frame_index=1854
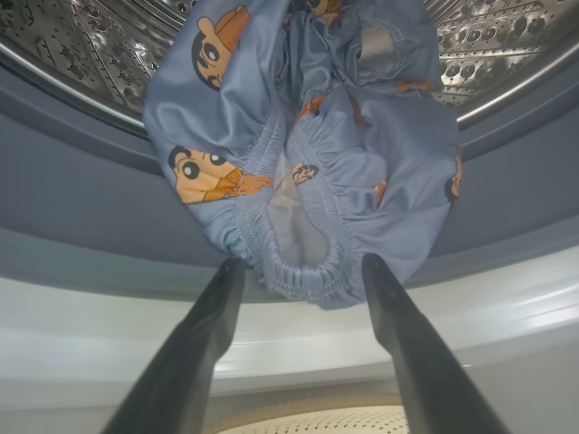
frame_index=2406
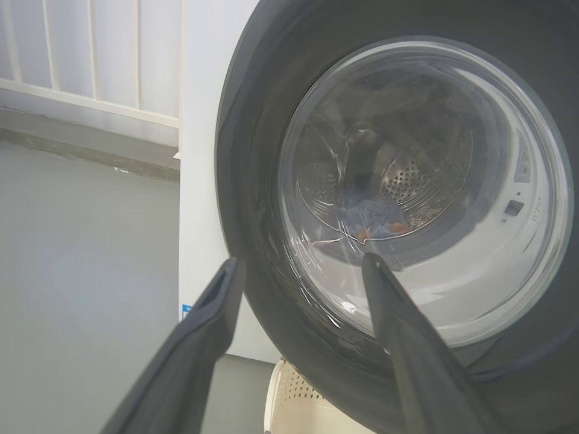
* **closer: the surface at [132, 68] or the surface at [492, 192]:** the surface at [492, 192]
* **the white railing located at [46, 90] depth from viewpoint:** 108.8 centimetres
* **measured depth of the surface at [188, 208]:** 44.9 centimetres
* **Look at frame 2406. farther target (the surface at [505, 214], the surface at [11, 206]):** the surface at [11, 206]
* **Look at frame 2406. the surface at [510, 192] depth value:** 38.2 centimetres
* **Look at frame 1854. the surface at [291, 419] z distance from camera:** 23.2 centimetres
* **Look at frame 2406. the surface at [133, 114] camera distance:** 111.2 centimetres
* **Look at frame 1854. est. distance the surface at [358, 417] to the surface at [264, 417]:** 7.7 centimetres
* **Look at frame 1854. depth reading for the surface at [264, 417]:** 22.9 centimetres
